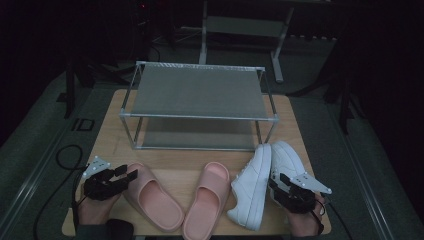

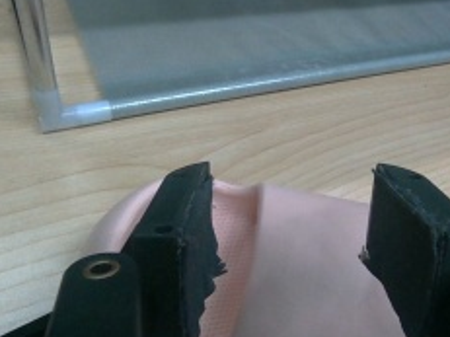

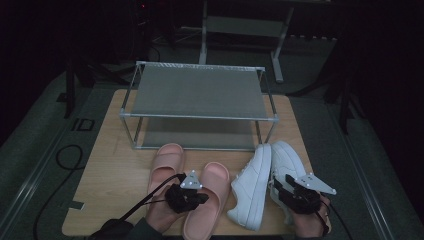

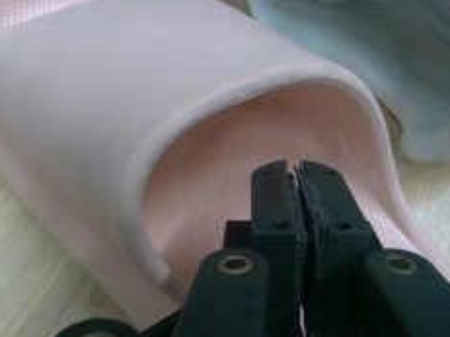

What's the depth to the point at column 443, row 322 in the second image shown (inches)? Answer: 2.9 in.
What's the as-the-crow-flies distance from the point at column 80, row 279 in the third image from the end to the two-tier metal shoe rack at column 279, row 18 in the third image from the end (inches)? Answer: 11.9 in.
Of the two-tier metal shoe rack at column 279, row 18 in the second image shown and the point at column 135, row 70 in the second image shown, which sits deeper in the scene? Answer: The two-tier metal shoe rack at column 279, row 18 in the second image shown.
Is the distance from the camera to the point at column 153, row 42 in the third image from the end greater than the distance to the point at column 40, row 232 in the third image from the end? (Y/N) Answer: Y.
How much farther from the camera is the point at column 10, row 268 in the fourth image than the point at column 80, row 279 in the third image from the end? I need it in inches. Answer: 3.1 in.
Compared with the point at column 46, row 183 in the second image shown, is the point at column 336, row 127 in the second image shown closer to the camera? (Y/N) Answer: N.
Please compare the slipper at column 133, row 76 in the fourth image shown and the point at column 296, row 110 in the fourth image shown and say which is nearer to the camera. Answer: The slipper at column 133, row 76 in the fourth image shown.
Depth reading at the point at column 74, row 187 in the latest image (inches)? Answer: 4.0 in.
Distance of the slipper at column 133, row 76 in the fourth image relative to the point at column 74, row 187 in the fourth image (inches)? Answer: 1.2 in.
